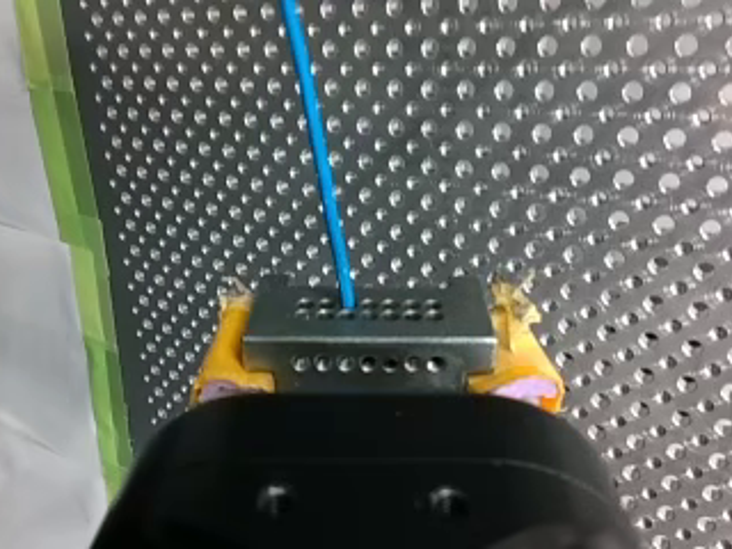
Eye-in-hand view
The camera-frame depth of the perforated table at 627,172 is 0.327 m.
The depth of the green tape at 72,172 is 0.523 m.
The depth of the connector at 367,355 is 0.118 m.
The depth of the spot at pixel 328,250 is 0.428 m.
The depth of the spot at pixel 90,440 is 0.642 m.
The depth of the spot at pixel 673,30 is 0.298 m.
